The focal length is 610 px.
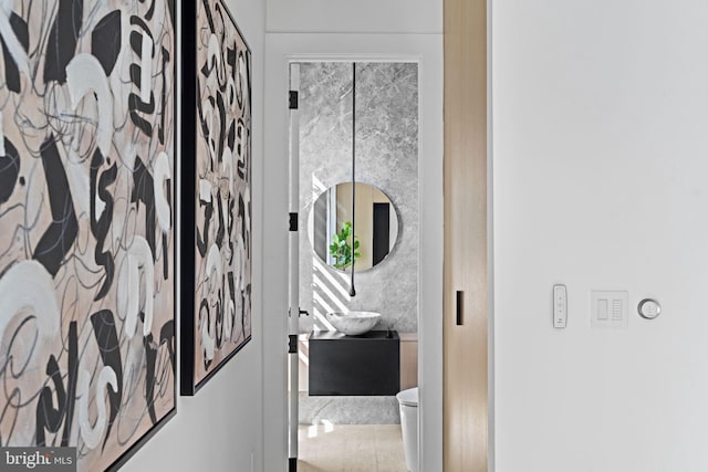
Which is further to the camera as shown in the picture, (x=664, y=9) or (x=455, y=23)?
(x=455, y=23)

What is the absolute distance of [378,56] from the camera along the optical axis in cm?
311

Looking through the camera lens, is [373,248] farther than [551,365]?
Yes

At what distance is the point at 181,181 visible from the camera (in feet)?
4.94

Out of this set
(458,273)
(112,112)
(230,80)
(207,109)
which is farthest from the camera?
(458,273)

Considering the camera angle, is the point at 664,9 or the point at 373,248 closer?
the point at 664,9

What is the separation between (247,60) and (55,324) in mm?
1845

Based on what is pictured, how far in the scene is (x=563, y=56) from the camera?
193cm

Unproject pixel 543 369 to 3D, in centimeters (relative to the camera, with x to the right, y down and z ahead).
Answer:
(59, 41, 188)

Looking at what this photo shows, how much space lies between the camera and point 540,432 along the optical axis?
1874mm

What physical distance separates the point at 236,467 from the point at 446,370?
3.65 ft

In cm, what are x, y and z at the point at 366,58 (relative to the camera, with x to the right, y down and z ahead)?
(7, -91, 311)

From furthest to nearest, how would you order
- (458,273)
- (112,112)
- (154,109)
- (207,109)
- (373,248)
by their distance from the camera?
(373,248)
(458,273)
(207,109)
(154,109)
(112,112)

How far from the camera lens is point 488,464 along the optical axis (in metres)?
1.83

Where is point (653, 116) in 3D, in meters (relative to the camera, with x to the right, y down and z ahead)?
(0.95, -0.38, 1.93)

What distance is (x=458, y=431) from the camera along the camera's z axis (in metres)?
2.49

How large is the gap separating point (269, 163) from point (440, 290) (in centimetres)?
108

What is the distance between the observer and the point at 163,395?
128cm

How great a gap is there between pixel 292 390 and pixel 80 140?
251 cm

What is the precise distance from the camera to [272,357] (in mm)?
3064

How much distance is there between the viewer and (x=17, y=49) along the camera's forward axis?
0.70m

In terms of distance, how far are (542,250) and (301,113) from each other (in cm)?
300

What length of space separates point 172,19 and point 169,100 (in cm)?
18
